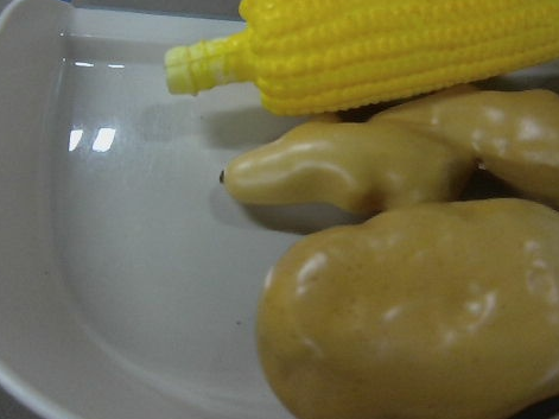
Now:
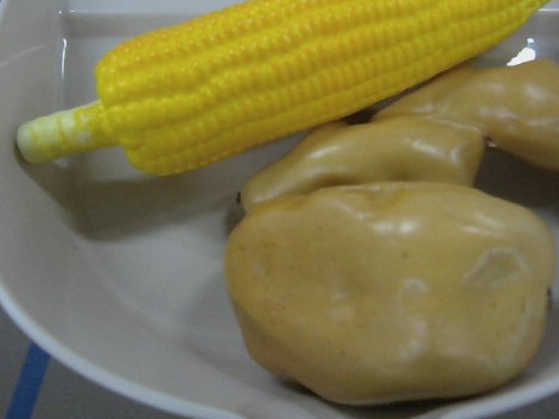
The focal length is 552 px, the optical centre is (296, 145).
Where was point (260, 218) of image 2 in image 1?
moved
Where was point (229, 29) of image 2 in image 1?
moved
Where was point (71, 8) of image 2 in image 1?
moved
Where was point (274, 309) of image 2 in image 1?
moved
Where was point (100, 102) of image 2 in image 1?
moved
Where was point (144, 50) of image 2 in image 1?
moved
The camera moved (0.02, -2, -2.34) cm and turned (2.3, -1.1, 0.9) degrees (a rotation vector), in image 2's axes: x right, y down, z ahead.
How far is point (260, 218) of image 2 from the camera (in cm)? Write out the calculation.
Same point in image 1: it moved, so can't triangulate
Depth by eye ≈ 15.3 cm
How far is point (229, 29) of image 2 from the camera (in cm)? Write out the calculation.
Same point in image 1: it moved, so can't triangulate
Depth by eye ≈ 18.2 cm
